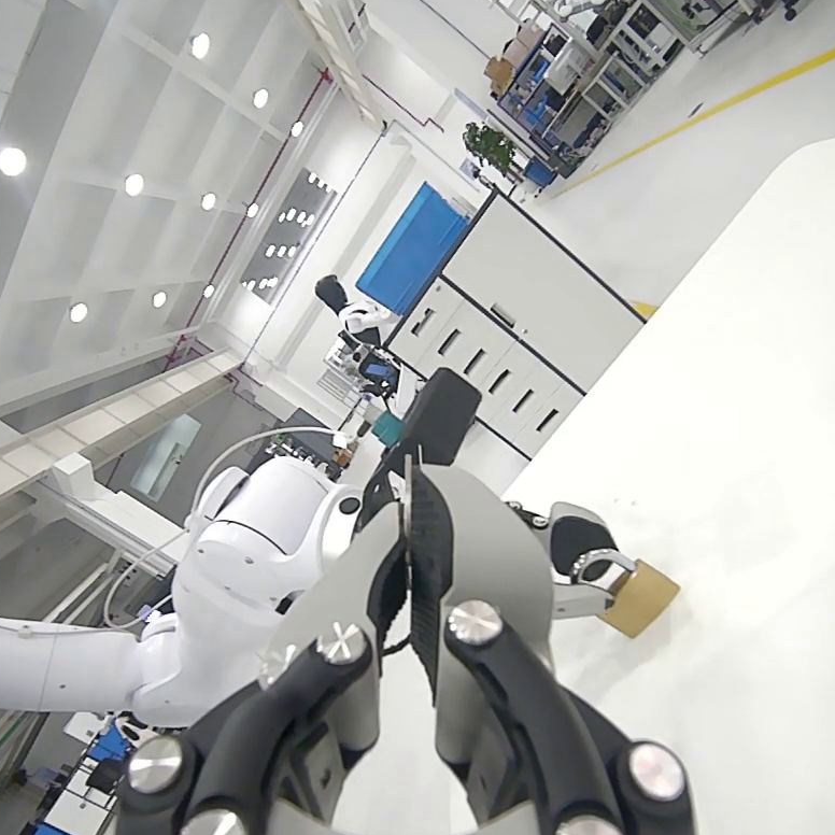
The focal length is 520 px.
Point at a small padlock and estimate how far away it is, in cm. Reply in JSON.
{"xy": [638, 600], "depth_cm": 31.4}
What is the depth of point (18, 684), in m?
0.543
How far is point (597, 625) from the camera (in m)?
0.362
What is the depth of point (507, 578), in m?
0.104
